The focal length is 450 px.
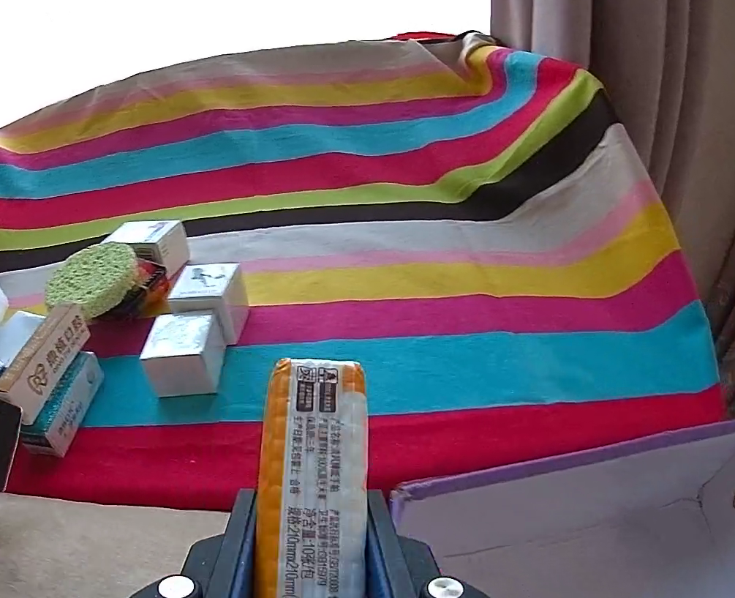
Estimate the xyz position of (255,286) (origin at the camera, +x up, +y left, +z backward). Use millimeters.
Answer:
(11, 87, -345)

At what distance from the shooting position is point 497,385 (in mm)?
262

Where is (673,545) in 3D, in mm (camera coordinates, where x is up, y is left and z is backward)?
(-135, -195, -198)

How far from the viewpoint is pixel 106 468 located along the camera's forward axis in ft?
0.68

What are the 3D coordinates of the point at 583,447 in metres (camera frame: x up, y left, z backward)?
(-0.077, -0.125, -0.224)

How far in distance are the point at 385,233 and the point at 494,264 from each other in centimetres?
10.4

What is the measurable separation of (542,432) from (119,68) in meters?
0.76

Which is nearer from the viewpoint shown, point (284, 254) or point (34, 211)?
point (284, 254)

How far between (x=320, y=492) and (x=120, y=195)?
21.26 inches

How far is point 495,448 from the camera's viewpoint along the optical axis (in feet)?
0.74

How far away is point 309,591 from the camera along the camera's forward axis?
3.05 inches

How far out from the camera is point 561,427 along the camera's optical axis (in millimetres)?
236

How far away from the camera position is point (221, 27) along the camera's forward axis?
58.7 cm

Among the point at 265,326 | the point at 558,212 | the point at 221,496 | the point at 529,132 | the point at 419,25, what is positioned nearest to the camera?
the point at 221,496

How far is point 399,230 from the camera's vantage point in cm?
41.8

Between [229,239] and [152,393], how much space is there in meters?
0.20

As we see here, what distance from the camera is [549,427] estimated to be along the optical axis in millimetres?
236

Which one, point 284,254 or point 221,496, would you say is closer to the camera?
point 221,496

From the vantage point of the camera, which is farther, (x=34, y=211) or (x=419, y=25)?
(x=419, y=25)

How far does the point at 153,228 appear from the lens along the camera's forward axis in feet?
1.16

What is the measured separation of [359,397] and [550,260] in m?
0.32

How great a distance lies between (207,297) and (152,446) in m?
0.10

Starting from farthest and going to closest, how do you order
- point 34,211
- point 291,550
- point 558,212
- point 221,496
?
1. point 34,211
2. point 558,212
3. point 221,496
4. point 291,550
